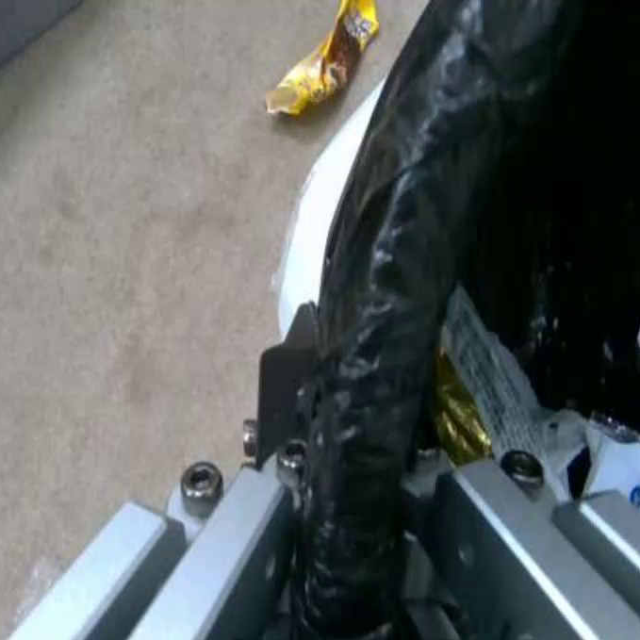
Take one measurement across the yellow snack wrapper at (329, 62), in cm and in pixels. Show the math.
Real size: about 5.2 cm
Edges: (314, 51), (348, 77)
Size in pixels = sqrt((348 - 314)^2 + (77 - 51)^2) = 43 px
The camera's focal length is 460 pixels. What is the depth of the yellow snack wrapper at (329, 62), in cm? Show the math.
Distance from the camera = focal length * real size / size in pixels = 460 * 5.2 / 43 = 55.6 cm
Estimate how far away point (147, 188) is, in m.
0.551
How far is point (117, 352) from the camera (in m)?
0.485
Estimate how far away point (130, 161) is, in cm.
56.8
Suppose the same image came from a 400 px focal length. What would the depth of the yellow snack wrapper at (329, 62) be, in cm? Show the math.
Distance from the camera = focal length * real size / size in pixels = 400 * 5.2 / 43 = 48.4 cm
